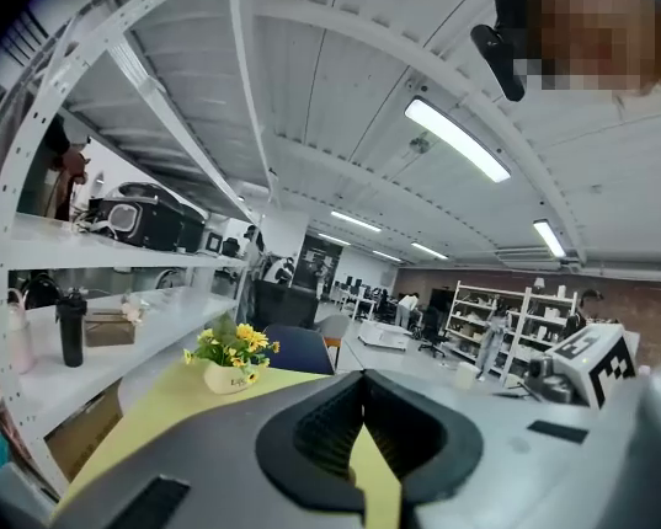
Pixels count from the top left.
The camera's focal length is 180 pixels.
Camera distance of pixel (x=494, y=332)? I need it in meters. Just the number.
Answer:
2.48
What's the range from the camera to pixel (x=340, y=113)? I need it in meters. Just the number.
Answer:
1.89
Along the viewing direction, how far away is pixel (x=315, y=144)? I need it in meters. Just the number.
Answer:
2.61
